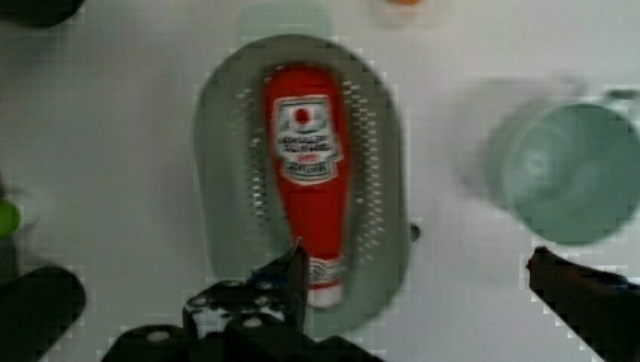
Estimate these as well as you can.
> How far off is the point at [598, 281] from whoever took this picture in centimeters? Round it.
13 cm
> How far off is the point at [267, 337] from whoever took this picture in centimeters? Round it.
10 cm
> How far off is the point at [175, 302] from whoever took this picture in centimeters? Round it.
41 cm
> How far off is the point at [242, 334] from whoever took this picture in centimeters? Round it.
10 cm
> How far off is the point at [82, 278] from whoever took this picture in centimeters? Round it.
41 cm
